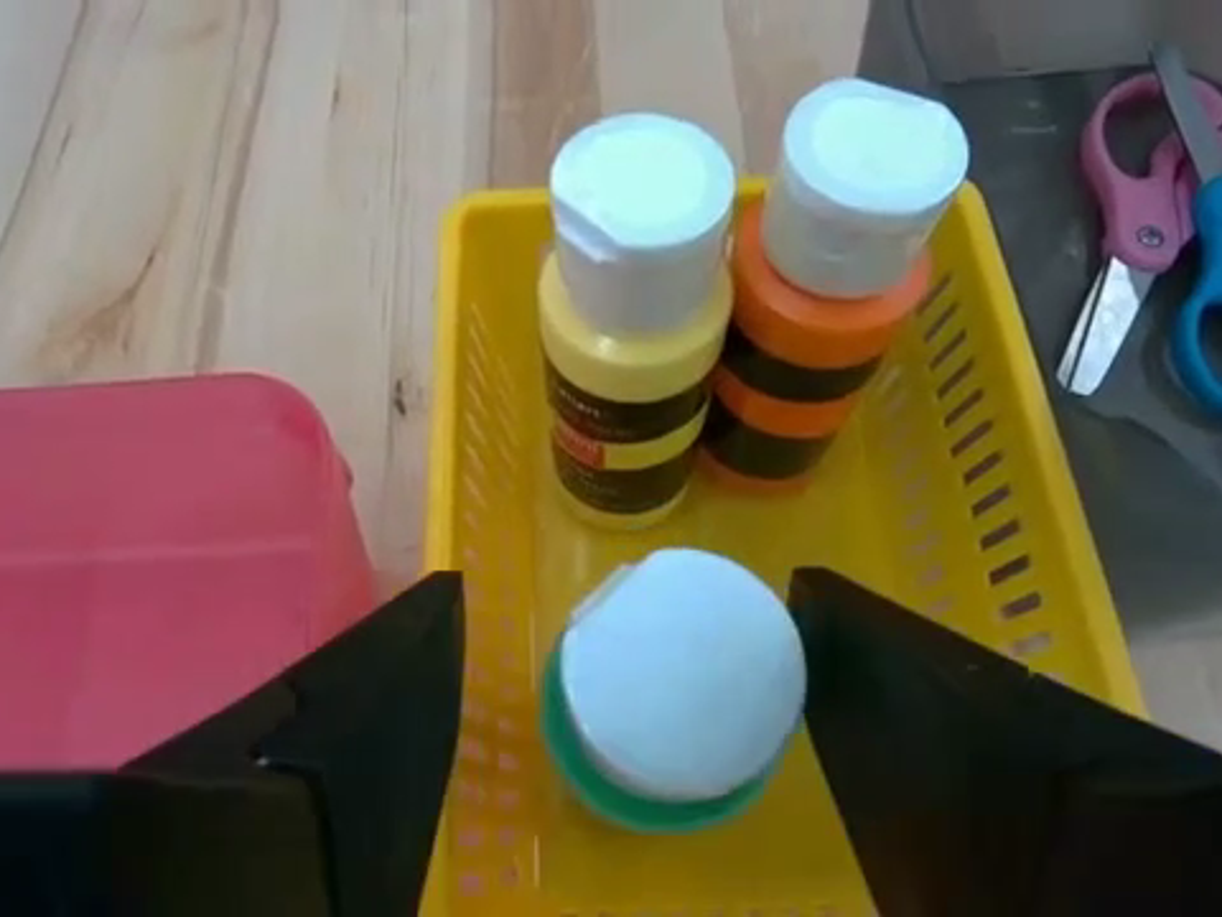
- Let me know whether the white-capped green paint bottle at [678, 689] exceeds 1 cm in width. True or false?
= true
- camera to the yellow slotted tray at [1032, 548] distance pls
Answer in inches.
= 6.0
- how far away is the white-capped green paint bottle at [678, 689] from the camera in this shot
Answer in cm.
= 8.9
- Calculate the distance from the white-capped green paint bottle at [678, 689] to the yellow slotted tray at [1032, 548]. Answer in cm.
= 9.8
